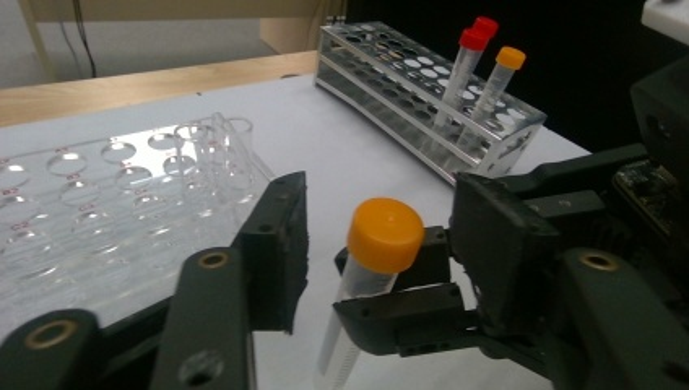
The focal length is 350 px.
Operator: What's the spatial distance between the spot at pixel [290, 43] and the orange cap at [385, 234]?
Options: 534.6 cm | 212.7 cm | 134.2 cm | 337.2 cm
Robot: 212.7 cm
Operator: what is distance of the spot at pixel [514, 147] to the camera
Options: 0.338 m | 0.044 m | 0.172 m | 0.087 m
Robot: 0.338 m
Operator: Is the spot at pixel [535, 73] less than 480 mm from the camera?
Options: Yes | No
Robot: No
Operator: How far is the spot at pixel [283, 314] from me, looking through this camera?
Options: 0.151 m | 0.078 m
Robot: 0.078 m
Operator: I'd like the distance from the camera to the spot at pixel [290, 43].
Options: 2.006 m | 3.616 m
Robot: 2.006 m
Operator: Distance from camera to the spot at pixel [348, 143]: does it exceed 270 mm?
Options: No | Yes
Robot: Yes
